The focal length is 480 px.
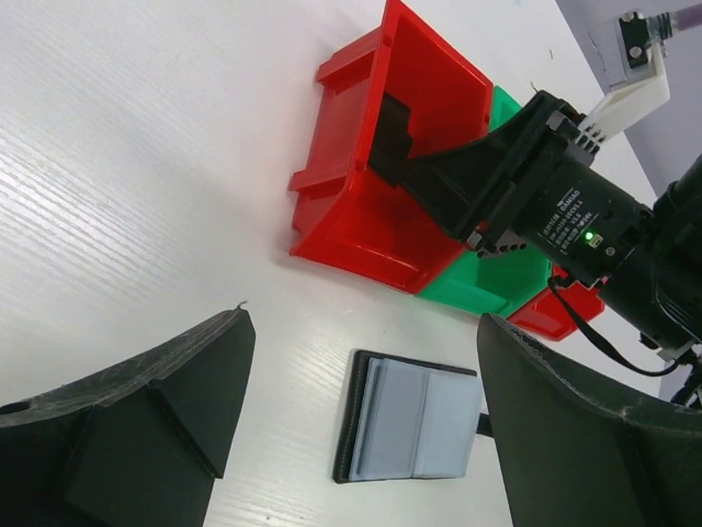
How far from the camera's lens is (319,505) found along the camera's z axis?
357mm

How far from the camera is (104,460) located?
7.4 centimetres

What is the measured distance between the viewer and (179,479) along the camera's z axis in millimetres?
99

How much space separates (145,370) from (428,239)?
30.6cm

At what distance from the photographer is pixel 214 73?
314 millimetres

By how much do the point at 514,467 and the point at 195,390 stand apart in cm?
7.4

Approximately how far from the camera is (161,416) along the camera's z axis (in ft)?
0.300

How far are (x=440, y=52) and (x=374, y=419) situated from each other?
0.286 metres

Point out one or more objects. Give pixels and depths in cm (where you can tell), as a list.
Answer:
- red bin (422, 220)
- green bin (480, 288): 43.5 cm
- card holder (415, 417): 40.8 cm

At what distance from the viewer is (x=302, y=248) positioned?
1.041 ft

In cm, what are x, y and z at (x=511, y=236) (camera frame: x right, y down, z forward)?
(9.9, -1.6, 28.7)

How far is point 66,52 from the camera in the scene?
0.263 meters

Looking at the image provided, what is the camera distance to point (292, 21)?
35.2 cm

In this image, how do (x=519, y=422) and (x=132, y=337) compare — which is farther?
(x=132, y=337)

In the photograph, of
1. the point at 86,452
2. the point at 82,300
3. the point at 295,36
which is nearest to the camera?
the point at 86,452

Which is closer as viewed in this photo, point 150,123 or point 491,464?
point 150,123

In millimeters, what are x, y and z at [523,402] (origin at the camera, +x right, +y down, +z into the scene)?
(37, 29, 98)
